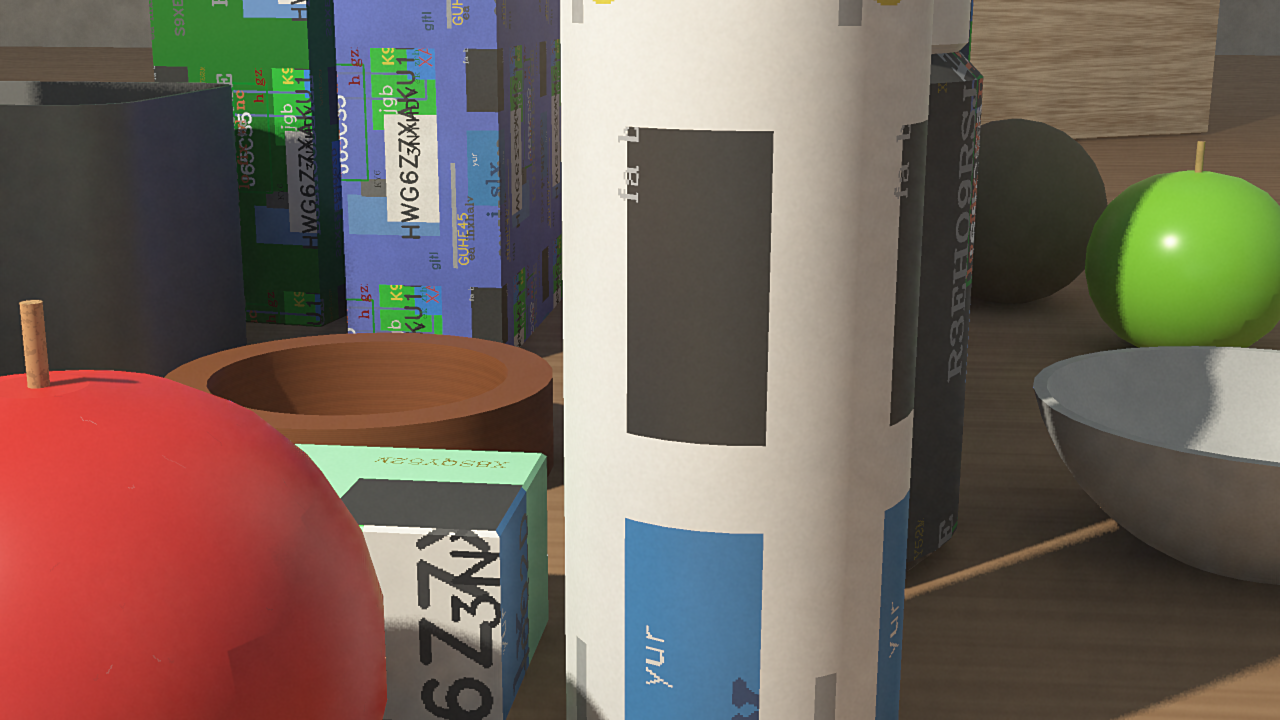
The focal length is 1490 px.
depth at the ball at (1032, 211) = 553 mm.
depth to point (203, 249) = 473 mm.
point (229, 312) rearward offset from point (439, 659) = 252 mm.
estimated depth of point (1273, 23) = 3161 mm.
